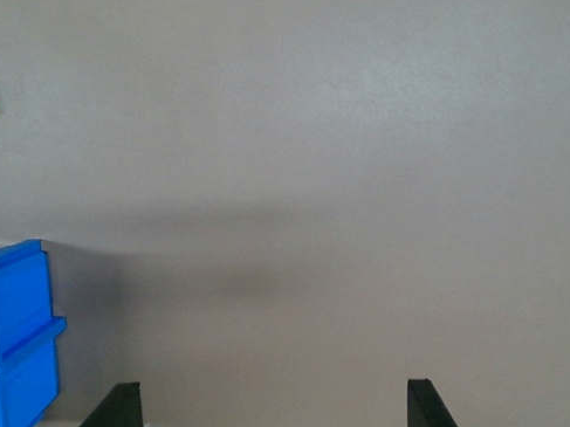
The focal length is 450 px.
### Give me the depth of pixel (124, 82).
It's roughly 0.607 m from the lens.

### Determine the distance from pixel (469, 178) to pixel (124, 82).
0.473 m

### I'd like the distance from the camera to pixel (318, 167).
About 0.605 m from the camera.

### What depth does the camera see pixel (499, 207) at?
Looks like 0.594 m.

### Pixel (487, 329) from pixel (345, 319), distance?
approx 0.201 m

### the camera and pixel (234, 325) less than 1 m apart? Return a boolean.
true

